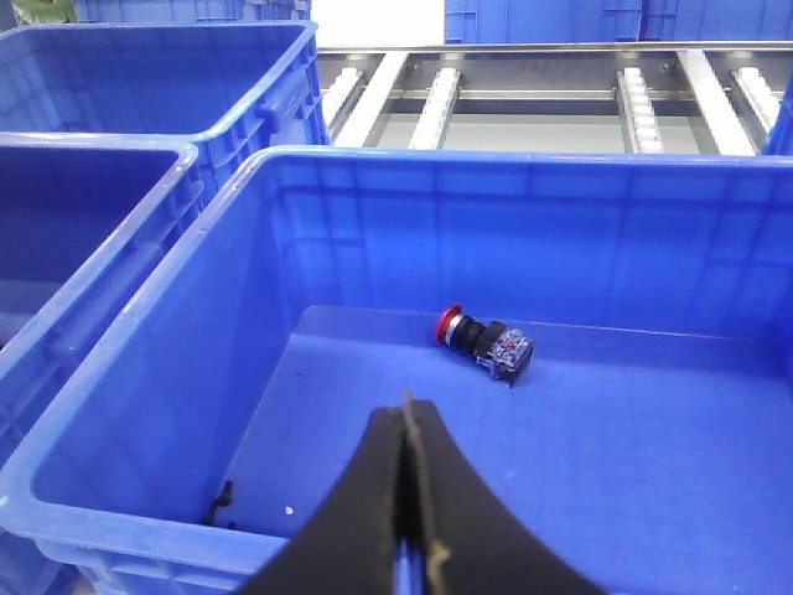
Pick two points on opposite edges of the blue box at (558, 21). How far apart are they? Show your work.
True size ≈ 41.5 cm
Endpoints: (446, 21), (641, 21)
Size in the image = 641 − 446 = 195 px
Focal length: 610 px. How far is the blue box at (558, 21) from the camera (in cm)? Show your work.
Distance from the camera = focal length × true size / size in the image = 610 × 41.5 / 195 = 129.8 cm
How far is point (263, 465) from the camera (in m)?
0.441
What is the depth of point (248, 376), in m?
0.468
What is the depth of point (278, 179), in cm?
48.6
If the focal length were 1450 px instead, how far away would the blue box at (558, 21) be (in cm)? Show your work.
Distance from the camera = focal length × true size / size in the image = 1450 × 41.5 / 195 = 308.6 cm
